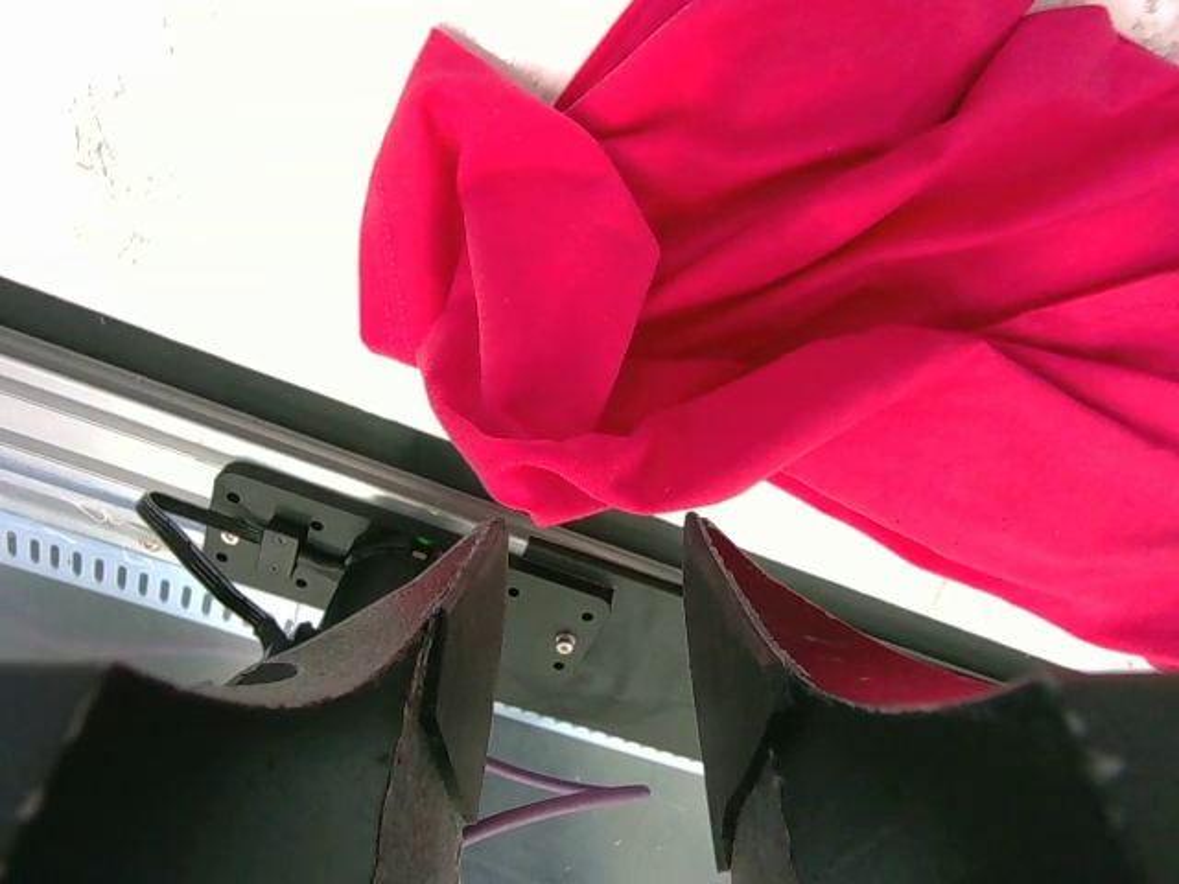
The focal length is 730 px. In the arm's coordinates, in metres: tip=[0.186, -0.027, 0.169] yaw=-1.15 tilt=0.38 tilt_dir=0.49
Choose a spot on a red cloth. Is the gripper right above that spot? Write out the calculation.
Red cloth: pixel (837, 249)
Where the gripper would land: (602, 351)
Error right in the image ≈ 0.085 m
Error up in the image ≈ 0.022 m
Image right, in the arm's axes = (cos(yaw), sin(yaw)) = (cos(-1.15), sin(-1.15)) = (0.408, -0.913)
Image up, in the arm's axes = (-sin(yaw), cos(yaw)) = (0.913, 0.408)
Move = error right × image right + error up × image up = 0.085 × (0.408, -0.913) + 0.022 × (0.913, 0.408) = (0.055, -0.069) m
Target = tip + move = (0.186, -0.027) + (0.055, -0.069) = (0.241, -0.096) m
Length of the move = √(0.055² + (-0.069)²) = 0.088 m
Lined up (within 0.02 m)? 0.088 ≥ 0.02, so no
